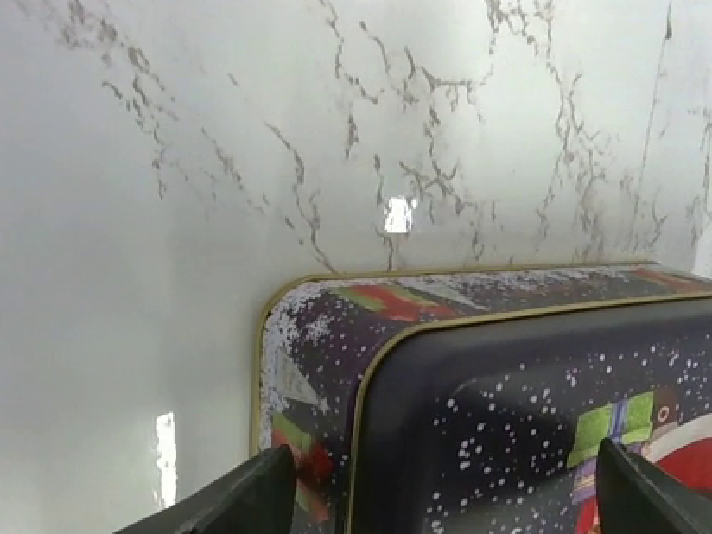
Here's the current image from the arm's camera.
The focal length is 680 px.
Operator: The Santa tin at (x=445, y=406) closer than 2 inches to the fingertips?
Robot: yes
